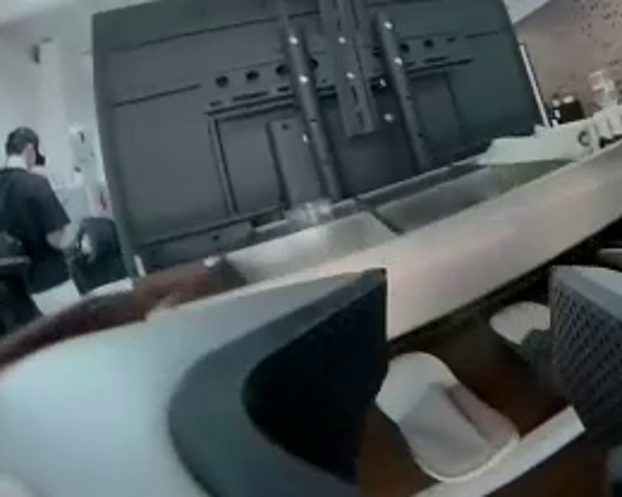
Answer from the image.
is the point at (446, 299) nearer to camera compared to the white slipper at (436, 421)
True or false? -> true
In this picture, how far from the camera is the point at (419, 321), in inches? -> Along the camera's viewing axis, the point at (419, 321) is 12 inches out.
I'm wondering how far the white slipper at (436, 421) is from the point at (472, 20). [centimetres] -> The distance of the point at (472, 20) from the white slipper at (436, 421) is about 101 centimetres.
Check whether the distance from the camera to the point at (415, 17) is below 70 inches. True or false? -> true
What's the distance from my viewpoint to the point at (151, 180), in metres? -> The z-distance from the camera to the point at (151, 180) is 0.91 metres.
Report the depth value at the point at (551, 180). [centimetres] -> The distance from the camera to the point at (551, 180) is 28 centimetres.
